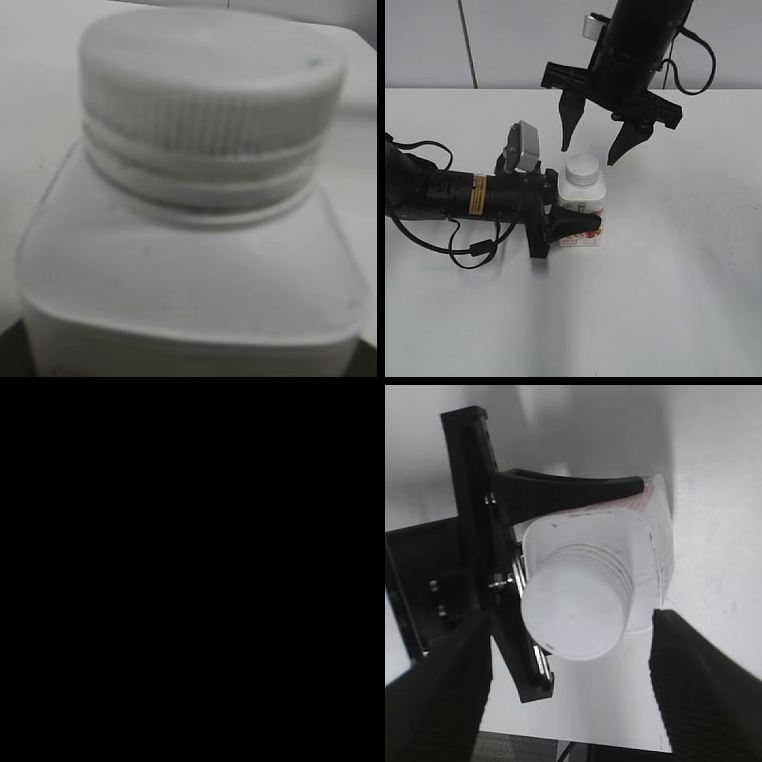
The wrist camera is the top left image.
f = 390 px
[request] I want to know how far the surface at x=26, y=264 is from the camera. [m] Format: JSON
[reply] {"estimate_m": 0.178}
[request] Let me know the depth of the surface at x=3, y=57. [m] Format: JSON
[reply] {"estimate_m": 0.360}
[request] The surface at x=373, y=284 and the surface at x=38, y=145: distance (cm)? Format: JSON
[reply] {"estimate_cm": 21.1}
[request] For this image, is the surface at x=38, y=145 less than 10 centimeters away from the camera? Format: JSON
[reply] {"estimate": false}
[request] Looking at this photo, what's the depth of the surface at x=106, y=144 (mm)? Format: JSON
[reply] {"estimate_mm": 274}
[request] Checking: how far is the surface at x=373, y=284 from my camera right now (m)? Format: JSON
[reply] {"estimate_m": 0.196}
